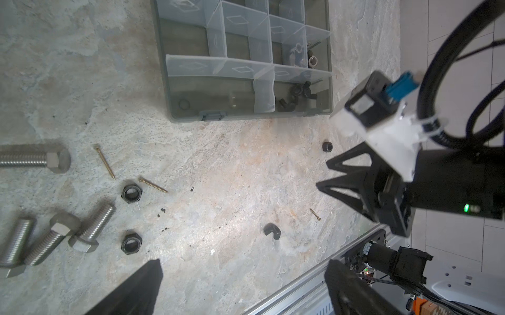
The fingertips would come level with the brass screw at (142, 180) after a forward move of 13.8 cm.
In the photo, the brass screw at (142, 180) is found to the left of the gripper.
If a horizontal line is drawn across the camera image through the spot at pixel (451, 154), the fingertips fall below it.
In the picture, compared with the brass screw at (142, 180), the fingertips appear lower.
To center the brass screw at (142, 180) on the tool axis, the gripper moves 12.8 cm left and 2.9 cm down.
